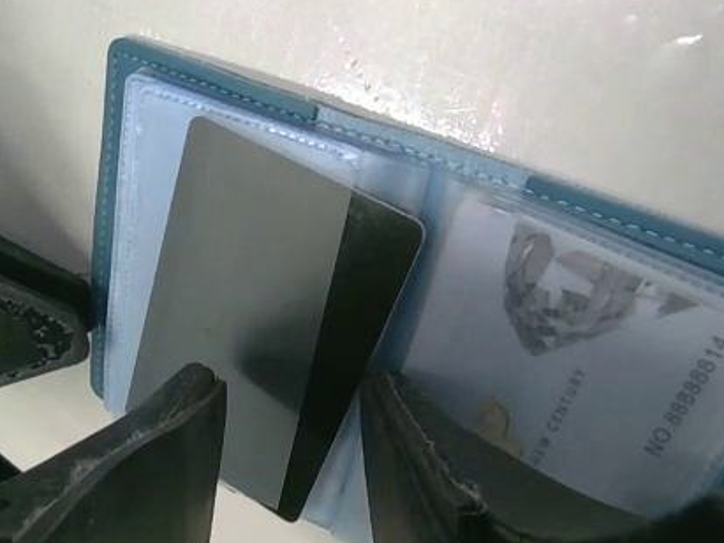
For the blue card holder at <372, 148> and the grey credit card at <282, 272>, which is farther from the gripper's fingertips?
blue card holder
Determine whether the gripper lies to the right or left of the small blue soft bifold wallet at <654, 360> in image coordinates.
left
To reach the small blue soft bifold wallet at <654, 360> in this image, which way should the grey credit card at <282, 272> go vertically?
down
